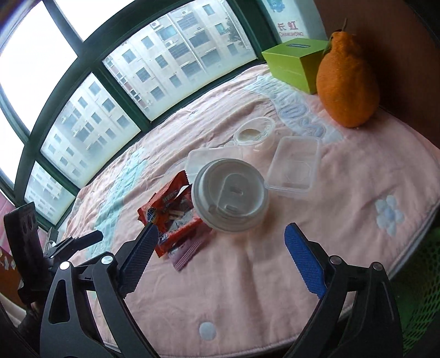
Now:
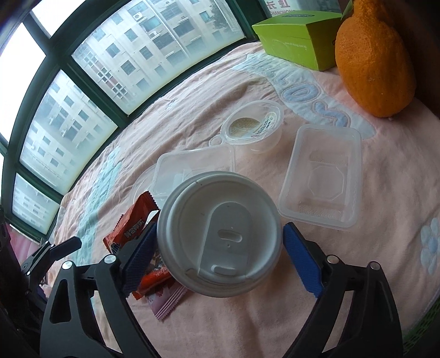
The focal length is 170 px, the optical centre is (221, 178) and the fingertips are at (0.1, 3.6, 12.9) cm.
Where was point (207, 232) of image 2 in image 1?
[223, 187]
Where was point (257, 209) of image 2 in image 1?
[253, 179]
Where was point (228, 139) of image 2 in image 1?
[238, 142]
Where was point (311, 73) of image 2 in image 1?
[303, 96]
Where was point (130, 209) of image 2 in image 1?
[168, 183]
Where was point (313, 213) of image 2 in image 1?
[287, 187]
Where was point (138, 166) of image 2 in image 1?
[165, 162]
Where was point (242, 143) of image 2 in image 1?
[248, 144]
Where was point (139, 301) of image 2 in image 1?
[161, 258]
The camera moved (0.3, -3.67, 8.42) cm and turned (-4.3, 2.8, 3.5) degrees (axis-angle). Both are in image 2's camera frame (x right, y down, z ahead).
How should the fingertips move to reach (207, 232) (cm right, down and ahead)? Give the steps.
Same point in image 1: (223, 187)
Lens distortion: small
Corrected for the turn = (223, 187) rotated by (4.3, -2.8, -3.5) degrees = (215, 174)
Shift in y = 174 − 232 = -58 px
Pixels from centre = 174 − 178 = -4 px
Depth = (focal length × move down − pixels from centre × move ahead) / shift = (170 × (-3.67) − (-4) × 8.42) / (-58) = (-623.9 − (-33.68)) / (-58) = -590.22 / (-58) = 10.2 cm
Right of the camera ≈ -0.9 cm
Down from the camera ≈ 3.4 cm
From the fingertips = (right, down, depth) − fingertips = (-0.9, 3.4, 10.2) − (0.1, 3.6, 12.9) = (-1.0, -0.2, -2.7) cm
Between the fingers? maybe
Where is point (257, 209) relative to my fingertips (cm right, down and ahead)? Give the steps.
Same point in image 1: (253, 179)
Lens distortion: small
Corrected for the turn = (253, 179) rotated by (4.3, -2.8, -3.5) degrees = (244, 165)
Shift in y = 165 − 209 = -44 px
Pixels from centre = 165 − 178 = -13 px
Depth = (focal length × move down − pixels from centre × move ahead) / shift = (170 × (-3.67) − (-13) × 8.42) / (-44) = (-623.9 − (-109.46)) / (-44) = -514.44 / (-44) = 11.7 cm
Right of the camera = (x − centre x) × depth / focal length = (257 − 221) × 11.7 / 170 = 2.5 cm
Down from the camera = (y − centre y) × depth / focal length = (209 − 178) × 11.7 / 170 = 2.1 cm
From the fingertips = (right, down, depth) − fingertips = (2.5, 2.1, 11.7) − (0.1, 3.6, 12.9) = (2.4, -1.5, -1.2) cm
Between the fingers? maybe
